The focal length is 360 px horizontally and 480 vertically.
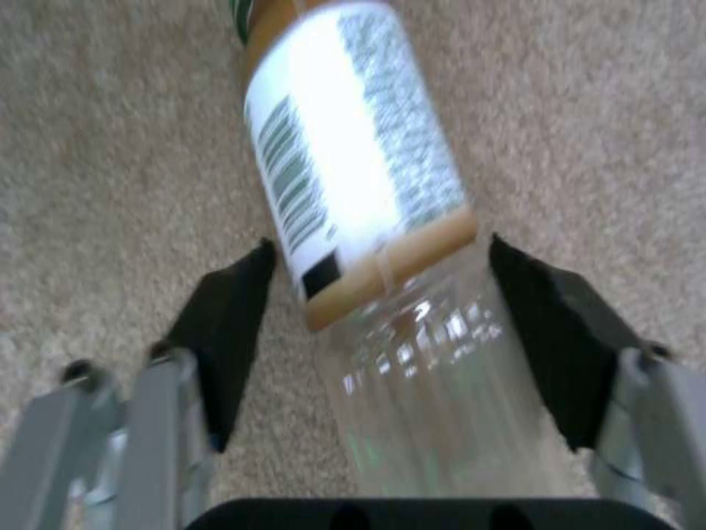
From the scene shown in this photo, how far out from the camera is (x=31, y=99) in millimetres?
131

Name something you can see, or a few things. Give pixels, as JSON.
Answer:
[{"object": "clear bottle", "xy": [368, 192]}]

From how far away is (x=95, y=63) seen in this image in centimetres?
13.2

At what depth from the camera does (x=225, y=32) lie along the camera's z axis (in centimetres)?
13.5

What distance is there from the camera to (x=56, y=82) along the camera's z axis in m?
0.131

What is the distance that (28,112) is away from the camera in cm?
13.1

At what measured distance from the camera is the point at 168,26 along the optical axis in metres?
0.133

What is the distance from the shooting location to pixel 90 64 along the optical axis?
0.132 m
